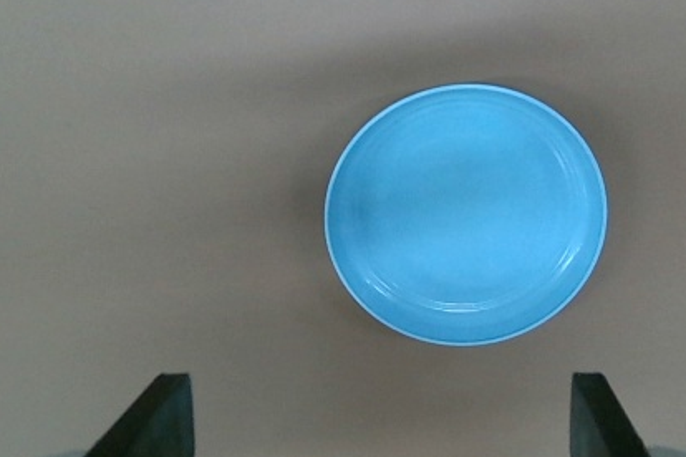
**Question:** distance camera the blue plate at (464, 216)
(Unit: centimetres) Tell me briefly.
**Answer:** The z-distance from the camera to the blue plate at (464, 216) is 46.8 cm.

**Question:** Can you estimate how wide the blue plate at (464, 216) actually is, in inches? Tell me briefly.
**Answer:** The true width of the blue plate at (464, 216) is 7.7 in.

